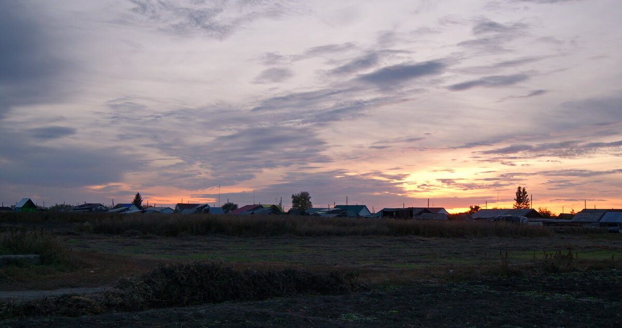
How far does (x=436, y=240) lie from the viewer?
33969mm

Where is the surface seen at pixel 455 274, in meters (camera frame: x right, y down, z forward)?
(3.73, 2.85, 12.40)

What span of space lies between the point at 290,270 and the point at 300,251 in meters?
13.3

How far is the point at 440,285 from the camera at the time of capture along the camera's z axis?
11195mm

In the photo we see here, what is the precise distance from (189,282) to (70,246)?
47.4ft

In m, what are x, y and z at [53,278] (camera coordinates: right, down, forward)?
(-6.63, 2.95, 12.40)

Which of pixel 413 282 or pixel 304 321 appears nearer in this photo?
pixel 304 321

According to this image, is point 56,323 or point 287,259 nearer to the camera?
point 56,323

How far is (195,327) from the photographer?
666cm

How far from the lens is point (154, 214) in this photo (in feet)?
137

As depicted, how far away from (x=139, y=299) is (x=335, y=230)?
30087 millimetres

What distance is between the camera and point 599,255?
22.5m

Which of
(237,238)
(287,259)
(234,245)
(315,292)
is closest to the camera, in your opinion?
(315,292)

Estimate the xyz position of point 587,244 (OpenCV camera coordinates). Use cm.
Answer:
(1784, 519, 3117)

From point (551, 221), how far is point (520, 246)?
39059 millimetres

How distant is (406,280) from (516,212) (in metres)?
71.8

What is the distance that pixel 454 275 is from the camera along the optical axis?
487 inches

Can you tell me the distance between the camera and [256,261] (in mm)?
17484

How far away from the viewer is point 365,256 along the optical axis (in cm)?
2086

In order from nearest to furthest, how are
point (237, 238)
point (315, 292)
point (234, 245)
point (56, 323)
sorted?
point (56, 323) < point (315, 292) < point (234, 245) < point (237, 238)

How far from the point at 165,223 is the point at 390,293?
2924cm

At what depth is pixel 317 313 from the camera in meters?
8.07
